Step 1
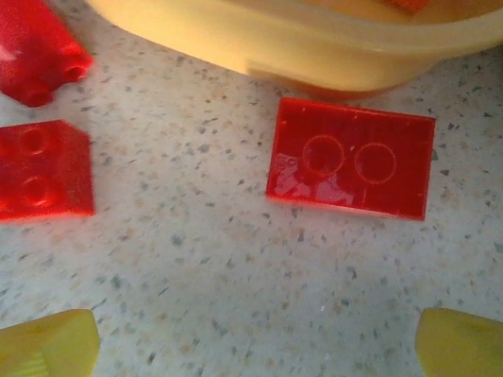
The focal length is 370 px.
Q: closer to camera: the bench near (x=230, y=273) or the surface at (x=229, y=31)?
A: the surface at (x=229, y=31)
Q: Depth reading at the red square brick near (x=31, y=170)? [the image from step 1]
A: 0.116 meters
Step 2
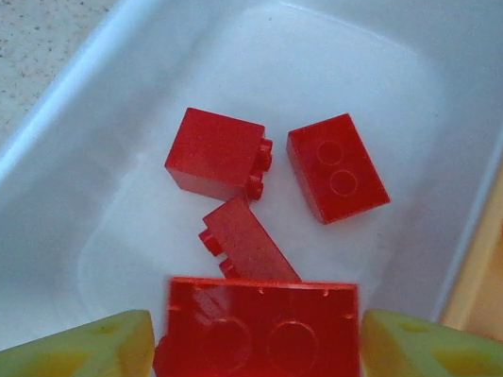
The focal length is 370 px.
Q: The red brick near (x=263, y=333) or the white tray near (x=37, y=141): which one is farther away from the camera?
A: the white tray
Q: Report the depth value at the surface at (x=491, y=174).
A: 0.125 meters
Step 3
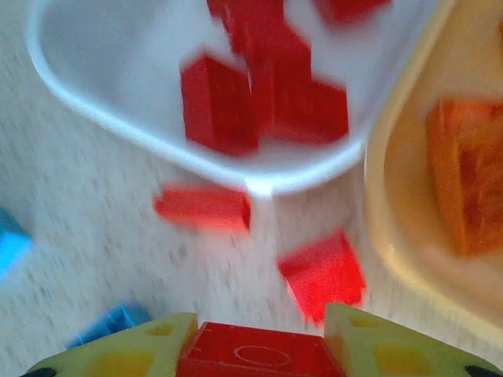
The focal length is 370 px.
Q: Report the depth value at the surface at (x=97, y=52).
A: 0.200 meters
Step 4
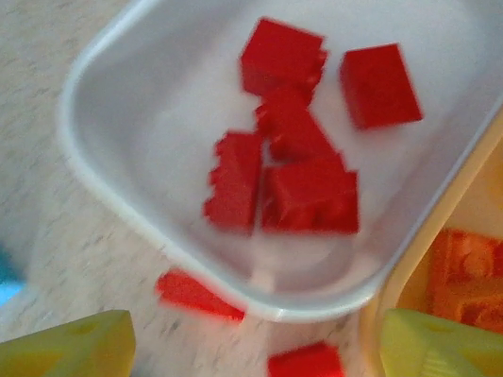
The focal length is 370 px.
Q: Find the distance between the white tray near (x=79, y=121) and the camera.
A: 0.160 meters
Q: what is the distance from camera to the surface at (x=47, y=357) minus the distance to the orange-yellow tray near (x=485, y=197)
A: -0.131 meters
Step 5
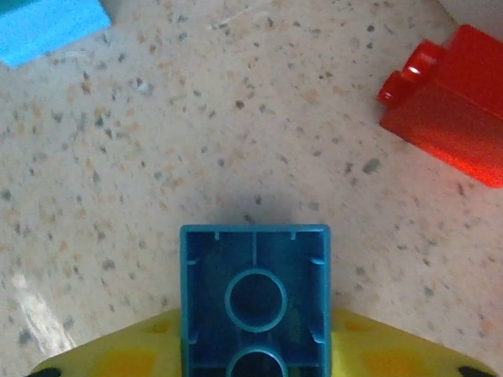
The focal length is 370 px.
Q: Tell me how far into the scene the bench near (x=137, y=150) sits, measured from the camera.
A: 0.103 meters
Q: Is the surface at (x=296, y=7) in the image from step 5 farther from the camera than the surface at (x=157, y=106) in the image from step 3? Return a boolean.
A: false
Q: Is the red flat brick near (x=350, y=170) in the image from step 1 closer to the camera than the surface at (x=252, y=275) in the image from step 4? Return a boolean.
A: true
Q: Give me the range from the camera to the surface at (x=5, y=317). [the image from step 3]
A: 0.192 meters
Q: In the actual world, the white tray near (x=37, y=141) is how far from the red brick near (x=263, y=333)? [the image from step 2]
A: 0.118 meters
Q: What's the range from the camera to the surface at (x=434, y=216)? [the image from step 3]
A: 0.177 meters
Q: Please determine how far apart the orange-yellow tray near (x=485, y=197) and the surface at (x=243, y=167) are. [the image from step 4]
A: 0.134 meters
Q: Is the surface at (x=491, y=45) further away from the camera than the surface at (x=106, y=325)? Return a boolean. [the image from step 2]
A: true
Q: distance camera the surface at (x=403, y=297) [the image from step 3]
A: 0.174 meters
